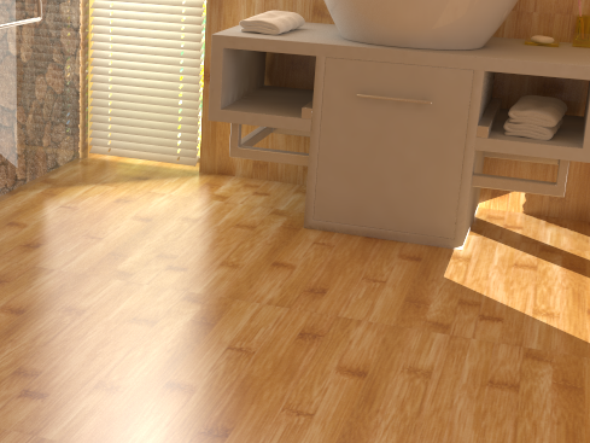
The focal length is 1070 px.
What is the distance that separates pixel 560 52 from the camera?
10.6 feet

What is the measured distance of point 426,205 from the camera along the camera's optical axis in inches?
127

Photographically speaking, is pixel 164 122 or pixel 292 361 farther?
pixel 164 122

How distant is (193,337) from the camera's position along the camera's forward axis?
8.09ft

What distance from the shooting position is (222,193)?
3650mm

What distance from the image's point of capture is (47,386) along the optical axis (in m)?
2.17

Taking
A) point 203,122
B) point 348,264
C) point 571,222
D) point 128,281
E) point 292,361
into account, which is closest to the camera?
point 292,361

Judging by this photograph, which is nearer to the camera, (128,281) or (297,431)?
(297,431)

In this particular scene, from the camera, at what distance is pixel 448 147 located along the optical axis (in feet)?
10.4

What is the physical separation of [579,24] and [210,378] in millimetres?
1776

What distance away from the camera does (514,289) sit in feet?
9.65

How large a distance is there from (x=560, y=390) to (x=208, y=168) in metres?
1.87

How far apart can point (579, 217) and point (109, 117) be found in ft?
5.57

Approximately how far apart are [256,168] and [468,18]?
105 centimetres

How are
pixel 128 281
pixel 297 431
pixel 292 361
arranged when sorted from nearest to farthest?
pixel 297 431 < pixel 292 361 < pixel 128 281

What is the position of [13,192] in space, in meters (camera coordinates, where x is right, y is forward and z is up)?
(-0.93, 3.47, 0.10)

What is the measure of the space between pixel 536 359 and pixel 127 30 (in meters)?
2.04

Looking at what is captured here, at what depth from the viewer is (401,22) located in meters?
3.11

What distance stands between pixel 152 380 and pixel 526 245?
1.50 metres

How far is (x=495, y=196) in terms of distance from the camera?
3.67 metres

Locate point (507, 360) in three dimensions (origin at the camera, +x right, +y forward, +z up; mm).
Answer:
(477, 2482, -314)

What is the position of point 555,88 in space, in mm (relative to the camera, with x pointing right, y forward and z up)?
(828, 3530, 424)

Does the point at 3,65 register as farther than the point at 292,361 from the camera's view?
Yes
